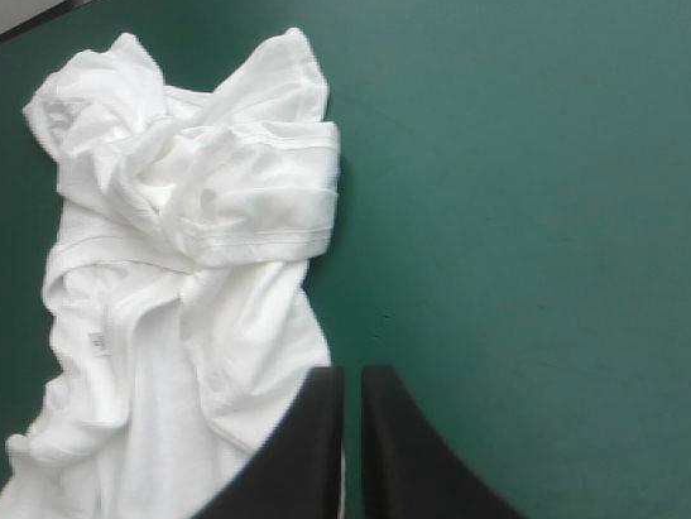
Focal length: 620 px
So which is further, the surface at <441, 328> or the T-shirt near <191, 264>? The more distant is the T-shirt near <191, 264>.
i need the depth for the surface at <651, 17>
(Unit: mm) About 413mm from the camera.
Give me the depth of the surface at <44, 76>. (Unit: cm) I'd estimate 57.5cm.
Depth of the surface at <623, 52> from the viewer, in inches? Estimated at 16.0in.
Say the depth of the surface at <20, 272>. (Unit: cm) The surface at <20, 272> sits about 47.3cm away.
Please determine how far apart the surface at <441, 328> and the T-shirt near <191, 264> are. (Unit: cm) Around 16.9cm.
